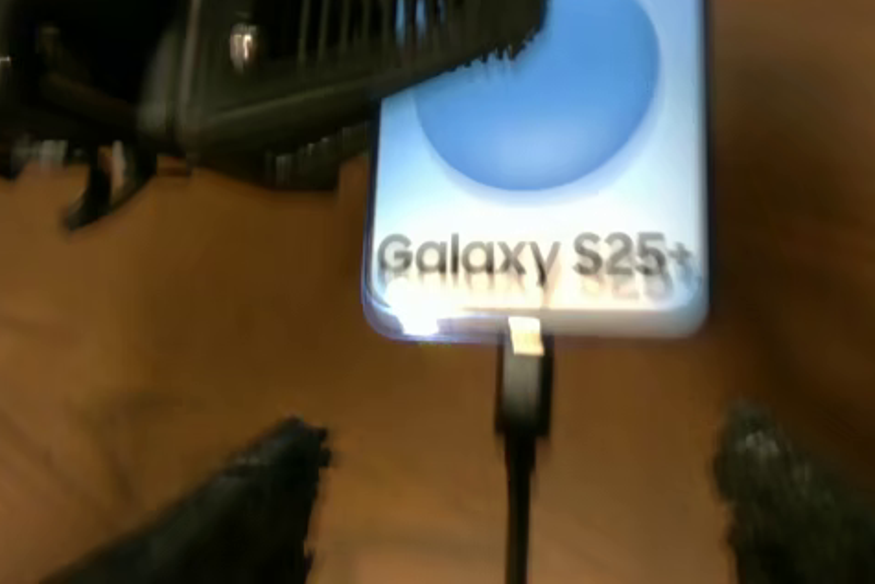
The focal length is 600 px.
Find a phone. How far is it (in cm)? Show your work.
Location: (540, 190)
Endpoints: (378, 130), (706, 130)
Apparent span = 706 - 378 = 328 px
Real span ≈ 6.9 cm
Distance = focal length * real span / apparent span = 600 * 6.9 / 328 = 12.6 cm
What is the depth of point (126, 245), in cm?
47.7
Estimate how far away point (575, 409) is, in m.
0.31
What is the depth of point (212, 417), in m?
0.37
